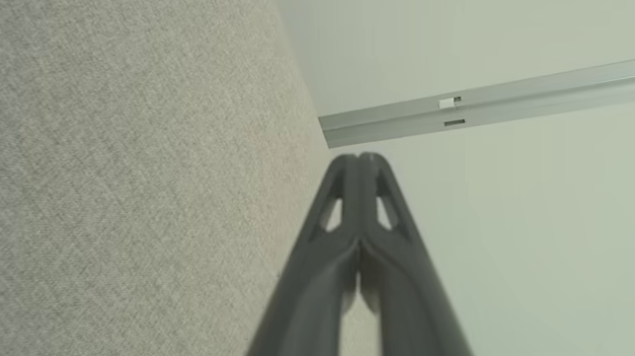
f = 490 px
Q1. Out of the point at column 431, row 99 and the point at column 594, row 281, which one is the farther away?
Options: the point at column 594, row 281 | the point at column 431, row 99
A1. the point at column 594, row 281

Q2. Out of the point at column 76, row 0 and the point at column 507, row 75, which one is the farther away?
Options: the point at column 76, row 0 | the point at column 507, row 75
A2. the point at column 507, row 75

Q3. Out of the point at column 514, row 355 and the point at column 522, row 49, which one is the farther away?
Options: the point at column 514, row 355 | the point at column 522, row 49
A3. the point at column 514, row 355

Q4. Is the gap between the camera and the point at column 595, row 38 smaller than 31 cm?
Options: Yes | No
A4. No

